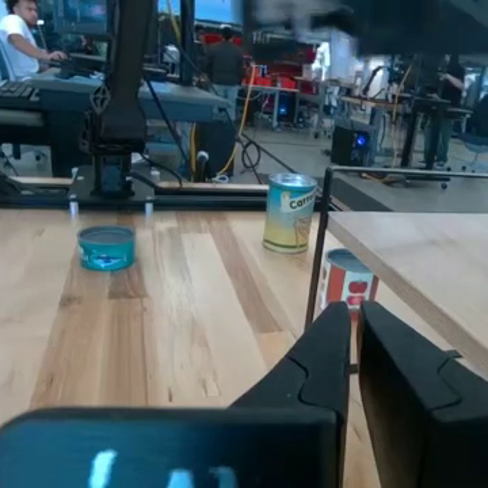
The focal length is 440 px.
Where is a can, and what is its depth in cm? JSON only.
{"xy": [106, 241], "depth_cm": 51.5}
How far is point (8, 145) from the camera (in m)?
1.09
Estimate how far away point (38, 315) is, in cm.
40.8
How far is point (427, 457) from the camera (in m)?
0.06
